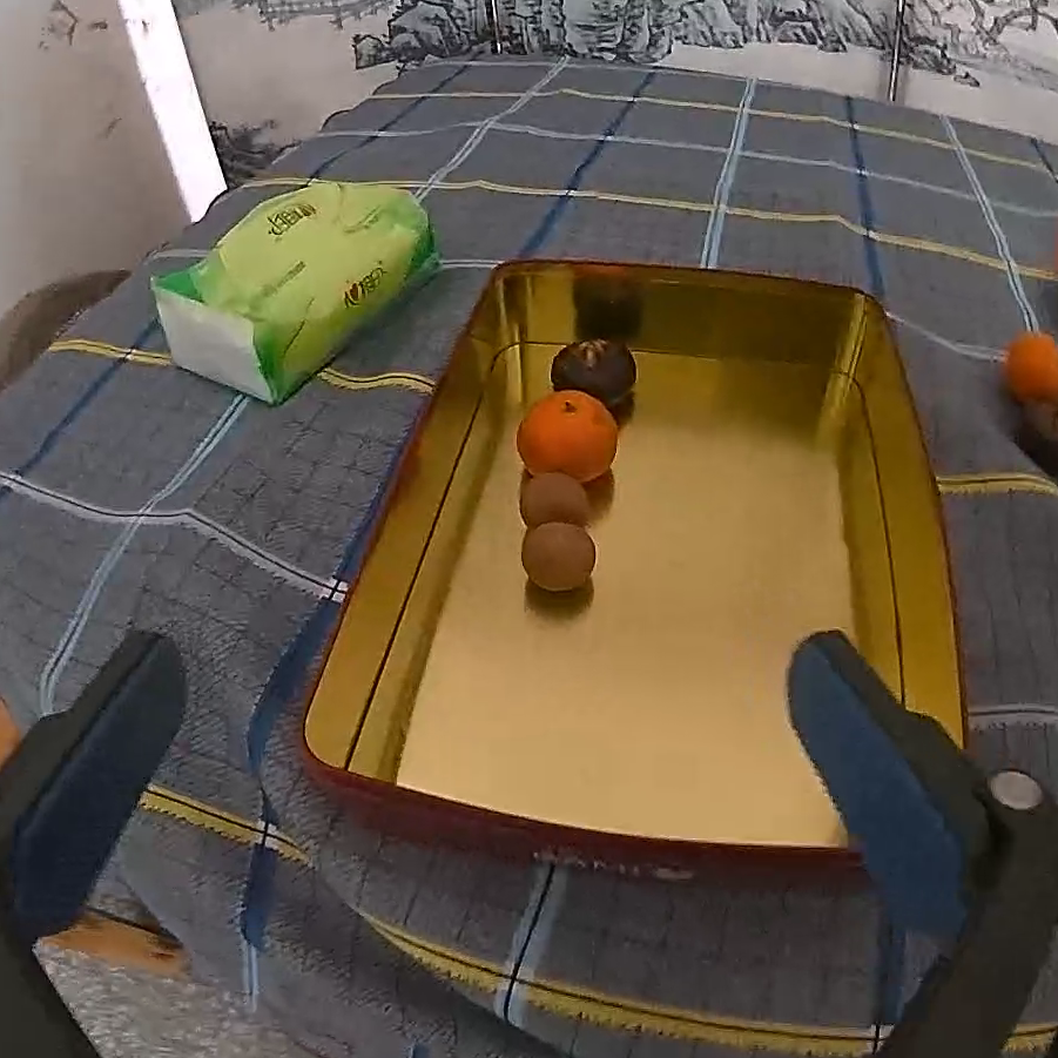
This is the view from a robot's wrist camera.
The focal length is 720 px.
**Question:** Length of the green tissue pack located at column 292, row 284, in inches?
**Answer:** Looks like 6.2 inches.

**Question:** Is the green tissue pack located at column 292, row 284 or is the gold tin tray located at column 903, row 478 the farther one from the camera?
**Answer:** The green tissue pack sits farther back.

**Question:** The dark fruit located at column 594, row 369 is how far from the camera, in inches?
**Answer:** Maybe 11.9 inches.

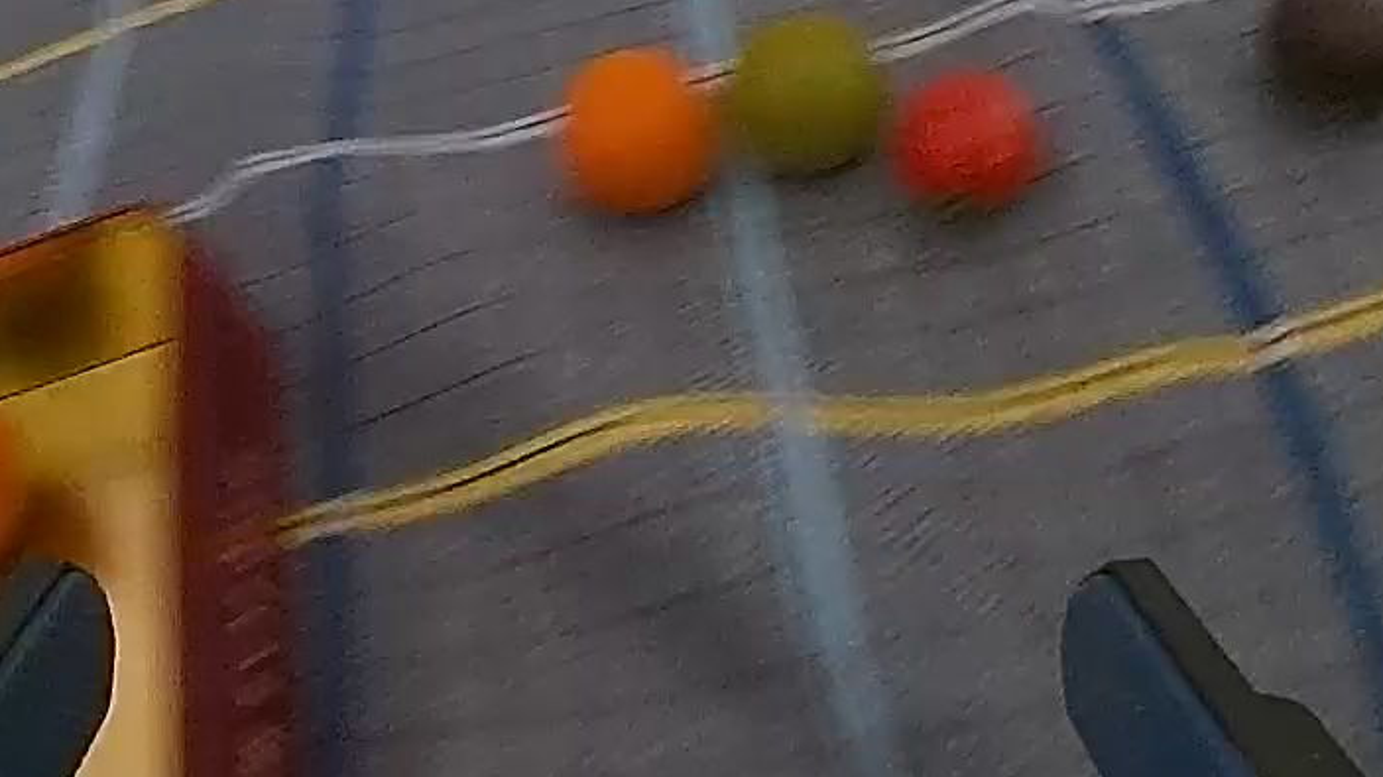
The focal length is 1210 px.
**Question:** The green fruit located at column 807, row 91 is how far from the camera, in inches?
**Answer:** Maybe 10.4 inches.

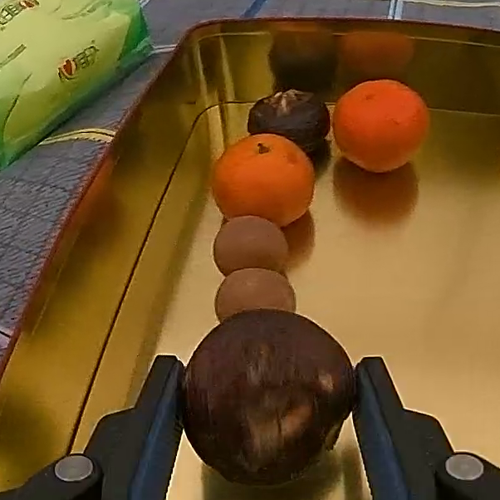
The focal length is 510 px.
**Question:** The large dark brown fruit located at column 269, row 415 is how far from the camera, in inches?
**Answer:** Maybe 3.7 inches.

